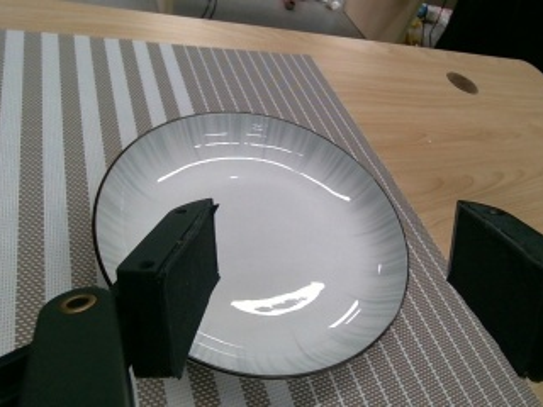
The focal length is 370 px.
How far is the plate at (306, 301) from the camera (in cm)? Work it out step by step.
Actual size ≈ 17.3 cm
Edges: (144, 135), (366, 347)
Apparent size = √((366 − 144)² + (347 − 135)²) = 307 px
Distance = focal length × actual size / apparent size = 370 × 17.3 / 307 = 20.9 cm
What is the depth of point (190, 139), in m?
0.24
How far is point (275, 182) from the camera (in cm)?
26.5
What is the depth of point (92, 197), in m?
0.22
